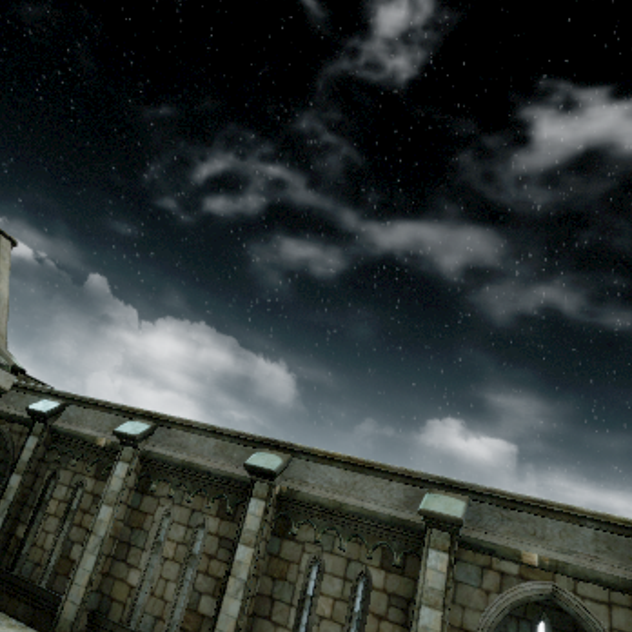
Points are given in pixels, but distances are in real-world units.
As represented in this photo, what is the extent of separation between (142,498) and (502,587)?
25.9ft

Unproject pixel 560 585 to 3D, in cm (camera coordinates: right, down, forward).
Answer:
(392, 439, 1100)

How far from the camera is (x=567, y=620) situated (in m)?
13.6

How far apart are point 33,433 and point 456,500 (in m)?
10.9

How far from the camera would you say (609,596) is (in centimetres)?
1078

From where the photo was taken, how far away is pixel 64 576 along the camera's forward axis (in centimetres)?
1389

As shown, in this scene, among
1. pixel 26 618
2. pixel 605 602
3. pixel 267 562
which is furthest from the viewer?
pixel 26 618

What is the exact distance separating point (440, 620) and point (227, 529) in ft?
15.1

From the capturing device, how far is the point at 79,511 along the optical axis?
1449 centimetres

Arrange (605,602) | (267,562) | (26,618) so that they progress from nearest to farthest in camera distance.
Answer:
(605,602), (267,562), (26,618)

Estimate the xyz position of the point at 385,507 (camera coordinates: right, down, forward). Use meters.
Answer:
(1.24, 3.69, 12.35)

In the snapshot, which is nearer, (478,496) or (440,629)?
(440,629)

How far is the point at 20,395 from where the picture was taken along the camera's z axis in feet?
54.3

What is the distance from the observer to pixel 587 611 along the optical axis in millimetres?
10703

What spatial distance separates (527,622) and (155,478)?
8597 mm

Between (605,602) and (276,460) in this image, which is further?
(276,460)

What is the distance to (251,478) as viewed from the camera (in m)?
13.0

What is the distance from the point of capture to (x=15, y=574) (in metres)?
14.3

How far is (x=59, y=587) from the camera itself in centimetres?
1383

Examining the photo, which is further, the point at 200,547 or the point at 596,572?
the point at 200,547

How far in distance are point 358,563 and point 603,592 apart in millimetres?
4101

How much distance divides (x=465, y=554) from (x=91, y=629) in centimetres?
813

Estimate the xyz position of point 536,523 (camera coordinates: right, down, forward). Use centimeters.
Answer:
(380, 361, 1160)
